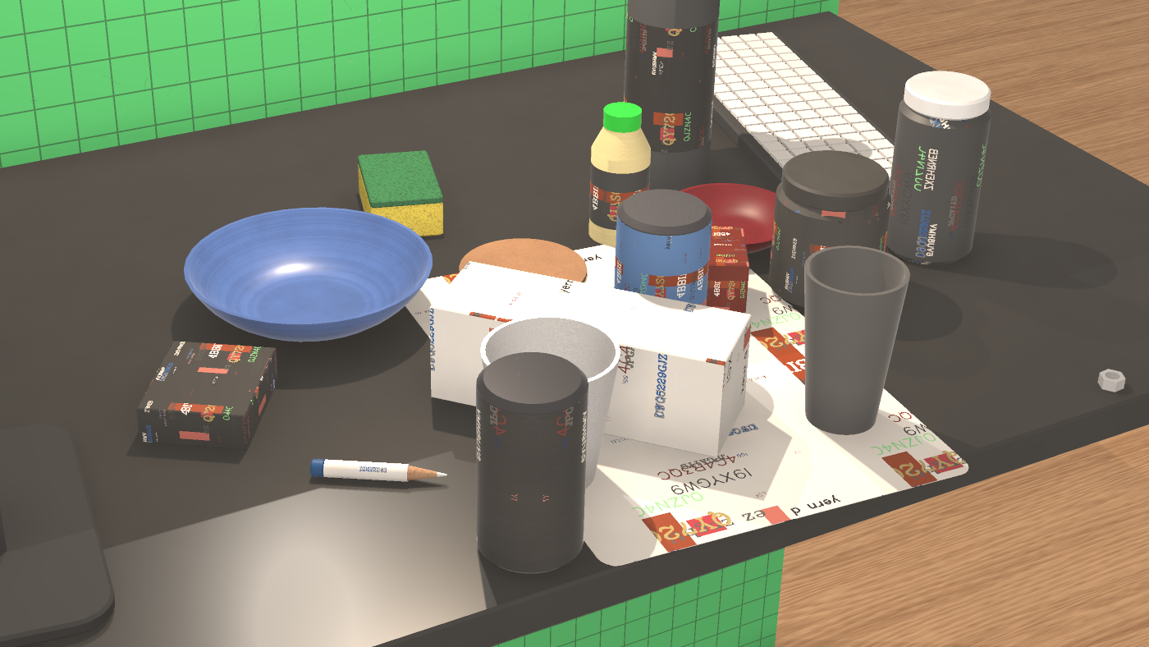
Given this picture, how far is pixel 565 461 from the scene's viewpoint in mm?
1097

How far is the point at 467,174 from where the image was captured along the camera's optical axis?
1617 mm

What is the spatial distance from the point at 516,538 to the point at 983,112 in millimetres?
554

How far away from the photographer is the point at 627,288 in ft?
4.27

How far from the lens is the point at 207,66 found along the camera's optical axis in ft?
5.44

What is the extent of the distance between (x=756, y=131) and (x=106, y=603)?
31.44 inches

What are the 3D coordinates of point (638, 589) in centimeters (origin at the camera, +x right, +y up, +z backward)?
(4.0, -16.5, -116.0)

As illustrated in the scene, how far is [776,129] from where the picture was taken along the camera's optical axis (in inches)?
65.88

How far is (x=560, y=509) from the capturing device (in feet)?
3.65

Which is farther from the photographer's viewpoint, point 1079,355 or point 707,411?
point 1079,355

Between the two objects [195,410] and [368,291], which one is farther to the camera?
[368,291]

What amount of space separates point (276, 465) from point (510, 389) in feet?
0.72

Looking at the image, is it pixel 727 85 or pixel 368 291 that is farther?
pixel 727 85

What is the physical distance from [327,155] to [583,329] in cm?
50.6

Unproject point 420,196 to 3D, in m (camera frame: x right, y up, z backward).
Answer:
(-0.123, 0.101, -1.497)

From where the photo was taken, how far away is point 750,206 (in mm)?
1549

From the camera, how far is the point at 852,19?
440.2 cm
